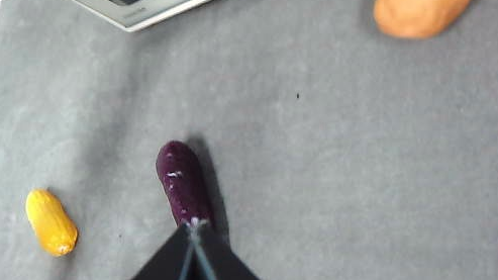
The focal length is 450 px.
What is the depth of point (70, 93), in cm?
73.3
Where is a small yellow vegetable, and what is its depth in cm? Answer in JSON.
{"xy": [56, 231], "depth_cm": 59.6}
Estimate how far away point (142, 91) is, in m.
0.61
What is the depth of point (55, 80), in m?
0.78
